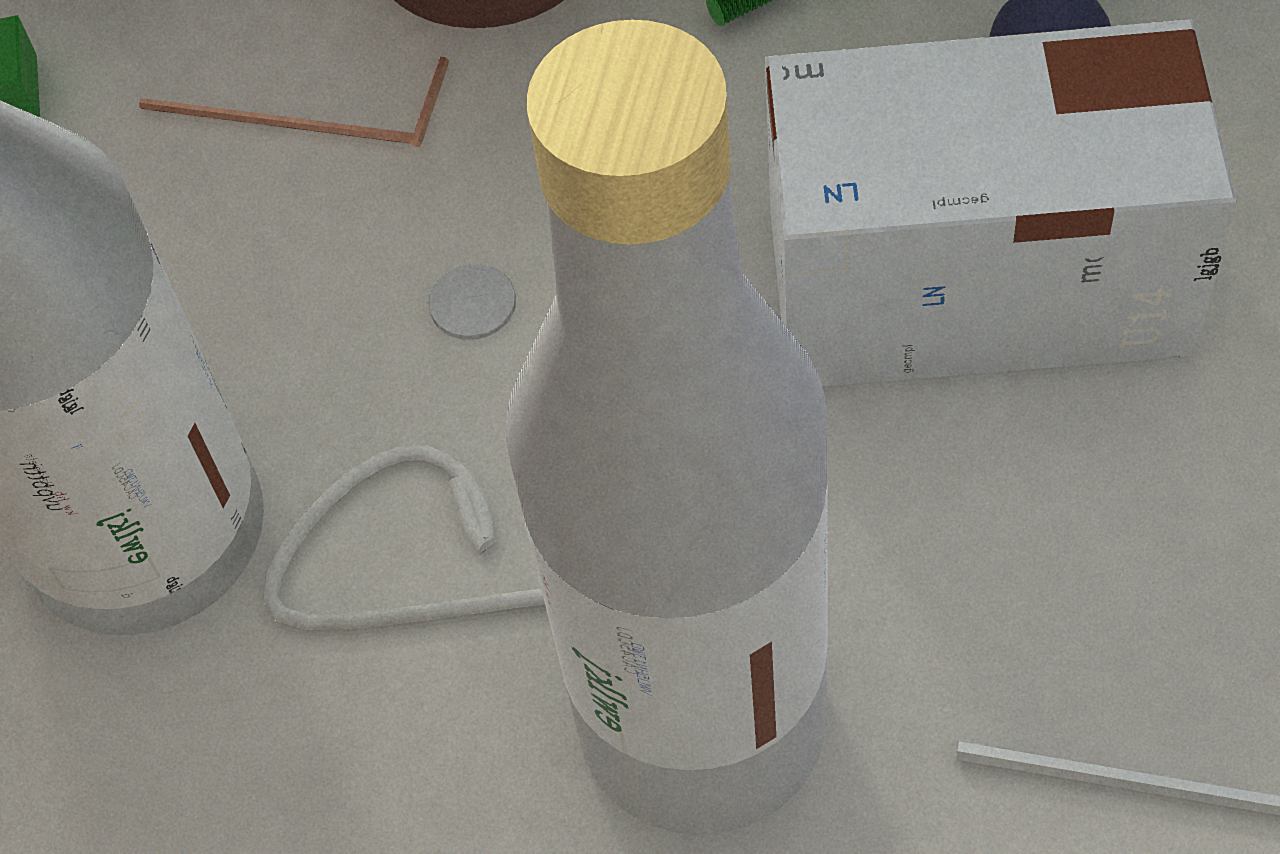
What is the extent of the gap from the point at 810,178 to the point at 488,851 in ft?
0.58

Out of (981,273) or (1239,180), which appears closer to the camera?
(981,273)

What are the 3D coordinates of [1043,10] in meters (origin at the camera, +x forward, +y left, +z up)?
(0.583, -0.109, 0.112)

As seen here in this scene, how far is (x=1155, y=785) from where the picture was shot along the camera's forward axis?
19.62 inches

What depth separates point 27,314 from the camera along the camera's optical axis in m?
0.43

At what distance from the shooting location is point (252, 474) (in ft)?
1.81

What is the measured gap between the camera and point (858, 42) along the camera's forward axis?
625 mm

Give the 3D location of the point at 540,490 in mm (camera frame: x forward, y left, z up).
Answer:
(391, 18, -11)

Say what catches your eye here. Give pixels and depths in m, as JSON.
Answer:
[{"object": "hex key", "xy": [315, 124], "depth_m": 0.620}, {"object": "box", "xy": [996, 201], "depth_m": 0.509}]

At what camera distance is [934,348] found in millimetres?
552

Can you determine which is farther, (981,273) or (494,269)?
(494,269)

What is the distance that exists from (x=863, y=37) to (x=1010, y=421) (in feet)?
0.44

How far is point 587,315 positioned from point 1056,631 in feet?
0.71

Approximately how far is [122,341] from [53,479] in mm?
40

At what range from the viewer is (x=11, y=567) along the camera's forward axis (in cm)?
55.5

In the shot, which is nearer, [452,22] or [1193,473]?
[1193,473]

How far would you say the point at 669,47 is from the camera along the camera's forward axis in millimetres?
327

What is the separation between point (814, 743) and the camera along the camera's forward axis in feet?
1.64
